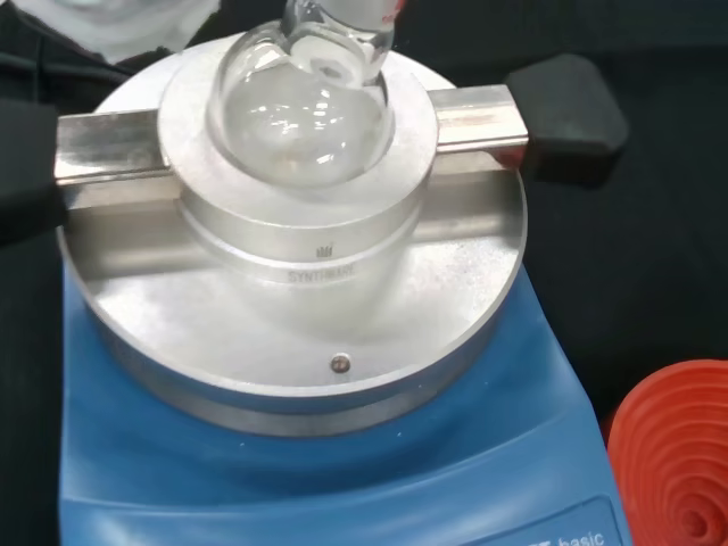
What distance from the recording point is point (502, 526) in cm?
20.2

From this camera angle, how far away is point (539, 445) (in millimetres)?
212

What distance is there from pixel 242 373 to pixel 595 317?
0.610 ft

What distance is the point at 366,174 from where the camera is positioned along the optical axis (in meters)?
0.187

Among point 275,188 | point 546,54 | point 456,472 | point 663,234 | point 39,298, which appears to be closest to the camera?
point 275,188

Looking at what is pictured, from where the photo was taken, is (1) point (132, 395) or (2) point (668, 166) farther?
(2) point (668, 166)

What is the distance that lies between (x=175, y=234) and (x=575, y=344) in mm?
183

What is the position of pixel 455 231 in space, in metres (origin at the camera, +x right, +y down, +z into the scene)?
(0.027, -0.013, 0.211)

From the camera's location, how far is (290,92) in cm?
18.5

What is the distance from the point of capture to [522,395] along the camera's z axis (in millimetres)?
220

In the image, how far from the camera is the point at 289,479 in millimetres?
201

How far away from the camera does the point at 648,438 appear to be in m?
0.244

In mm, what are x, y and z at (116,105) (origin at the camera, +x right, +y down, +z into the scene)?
(-80, -54, 222)

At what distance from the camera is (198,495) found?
0.644ft

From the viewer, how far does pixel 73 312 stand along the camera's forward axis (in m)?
0.222

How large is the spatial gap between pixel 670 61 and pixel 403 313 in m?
0.305

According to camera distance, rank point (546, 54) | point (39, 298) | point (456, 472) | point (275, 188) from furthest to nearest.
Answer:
point (546, 54)
point (39, 298)
point (456, 472)
point (275, 188)

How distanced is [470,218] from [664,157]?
0.204 m

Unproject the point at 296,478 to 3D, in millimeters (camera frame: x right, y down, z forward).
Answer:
(-20, 59, 201)

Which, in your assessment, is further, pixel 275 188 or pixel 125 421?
pixel 125 421

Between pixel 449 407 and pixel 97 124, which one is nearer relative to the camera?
pixel 97 124

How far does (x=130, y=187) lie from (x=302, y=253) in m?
0.050

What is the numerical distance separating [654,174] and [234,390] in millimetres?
269
